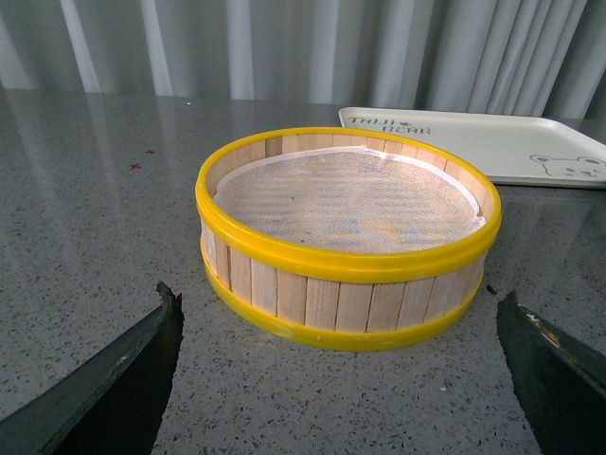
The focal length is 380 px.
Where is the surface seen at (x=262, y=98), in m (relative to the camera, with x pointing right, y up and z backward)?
(-0.076, 0.260, -0.726)

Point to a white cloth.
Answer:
(346, 200)

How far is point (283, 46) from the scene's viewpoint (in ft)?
2.263

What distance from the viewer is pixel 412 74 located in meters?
0.695

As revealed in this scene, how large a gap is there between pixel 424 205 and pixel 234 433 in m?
0.232

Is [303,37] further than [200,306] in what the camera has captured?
Yes

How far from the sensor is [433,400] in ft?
0.641

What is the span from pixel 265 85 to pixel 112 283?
1.814 ft

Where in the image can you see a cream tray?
[491, 147]

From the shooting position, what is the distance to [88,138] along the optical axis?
51.3 cm

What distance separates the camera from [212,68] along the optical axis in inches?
27.96

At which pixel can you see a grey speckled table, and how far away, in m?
(94, 217), 0.339 m

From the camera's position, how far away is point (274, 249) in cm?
19.9

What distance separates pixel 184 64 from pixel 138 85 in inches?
4.45

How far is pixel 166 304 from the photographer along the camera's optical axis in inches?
3.66

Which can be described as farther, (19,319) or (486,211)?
(486,211)

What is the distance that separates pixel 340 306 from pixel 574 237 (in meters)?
0.278

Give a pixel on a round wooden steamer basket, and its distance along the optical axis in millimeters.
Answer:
[346,283], 197 millimeters

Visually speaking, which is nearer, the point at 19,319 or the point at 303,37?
the point at 19,319

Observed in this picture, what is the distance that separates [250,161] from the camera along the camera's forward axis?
344 millimetres

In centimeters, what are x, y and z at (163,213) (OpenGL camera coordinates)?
(-12.9, 1.8, -34.9)
